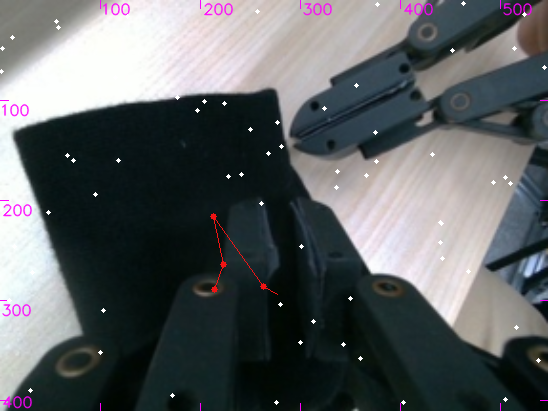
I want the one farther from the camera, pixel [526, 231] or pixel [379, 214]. The more distant is pixel [526, 231].
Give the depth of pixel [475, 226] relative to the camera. Roughly 18.4 cm.
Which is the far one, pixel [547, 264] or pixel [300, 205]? Pixel [547, 264] lies farther out.
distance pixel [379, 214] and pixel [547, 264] roughly 131.2 cm
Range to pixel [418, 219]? Maybe 17.0 cm.
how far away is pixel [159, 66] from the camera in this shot Its depth is about 12.8 cm.
